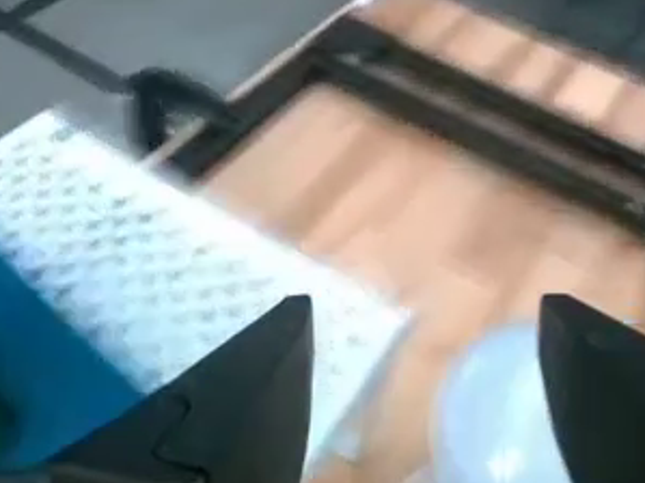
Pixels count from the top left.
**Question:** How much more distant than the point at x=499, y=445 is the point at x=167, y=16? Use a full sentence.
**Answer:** The additional distance from the camera to the point at x=167, y=16, beyond the point at x=499, y=445, is 184 cm.

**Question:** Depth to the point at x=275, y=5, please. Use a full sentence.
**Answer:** From the look of it, the point at x=275, y=5 is 215 cm from the camera.

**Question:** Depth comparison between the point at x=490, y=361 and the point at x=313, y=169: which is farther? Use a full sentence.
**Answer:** Measured from the camera, the farther of the point at x=490, y=361 and the point at x=313, y=169 is the point at x=313, y=169.

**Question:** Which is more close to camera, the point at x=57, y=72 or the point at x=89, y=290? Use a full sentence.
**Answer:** Comparing the point at x=57, y=72 and the point at x=89, y=290, the smaller distance from the camera belongs to the point at x=89, y=290.

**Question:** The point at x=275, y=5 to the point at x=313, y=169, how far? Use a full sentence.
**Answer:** In the real scene, the point at x=275, y=5 and the point at x=313, y=169 are separated by 174 cm, point to point.

